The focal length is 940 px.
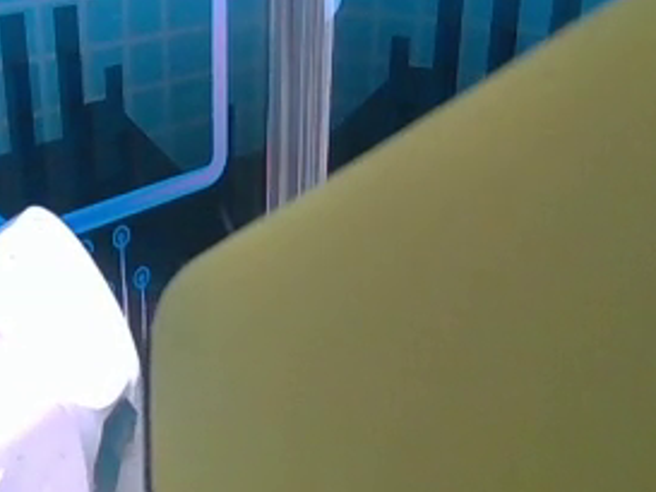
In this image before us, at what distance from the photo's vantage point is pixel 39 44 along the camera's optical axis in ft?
1.895

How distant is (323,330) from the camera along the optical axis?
4.1 centimetres

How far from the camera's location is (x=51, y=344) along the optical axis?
0.079m

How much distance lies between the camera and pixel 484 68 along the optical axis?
710 mm

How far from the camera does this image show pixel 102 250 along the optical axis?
2.182 ft

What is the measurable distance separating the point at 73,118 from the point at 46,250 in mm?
555

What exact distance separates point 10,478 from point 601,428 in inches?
1.64

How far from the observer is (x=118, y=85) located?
64.3cm

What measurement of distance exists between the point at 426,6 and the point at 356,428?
0.709m

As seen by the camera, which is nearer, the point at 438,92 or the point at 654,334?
the point at 654,334

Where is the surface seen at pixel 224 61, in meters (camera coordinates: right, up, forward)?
(-0.081, 0.144, 0.729)

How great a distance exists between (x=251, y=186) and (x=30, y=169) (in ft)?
0.783

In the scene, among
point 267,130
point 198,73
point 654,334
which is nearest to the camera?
point 654,334

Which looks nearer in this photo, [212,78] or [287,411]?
[287,411]

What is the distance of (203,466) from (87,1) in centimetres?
60.2

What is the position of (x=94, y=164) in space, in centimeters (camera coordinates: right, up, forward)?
(-16.3, 5.7, 64.2)

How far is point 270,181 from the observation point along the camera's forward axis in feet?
2.651

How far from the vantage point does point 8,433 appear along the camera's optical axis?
6.3cm

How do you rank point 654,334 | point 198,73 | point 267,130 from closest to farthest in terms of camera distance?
1. point 654,334
2. point 198,73
3. point 267,130

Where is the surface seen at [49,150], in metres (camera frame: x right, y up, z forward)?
(-0.184, 0.064, 0.604)

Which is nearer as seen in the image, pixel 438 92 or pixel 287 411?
pixel 287 411

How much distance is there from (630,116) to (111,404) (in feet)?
0.207

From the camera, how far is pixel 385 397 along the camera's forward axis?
3.9cm
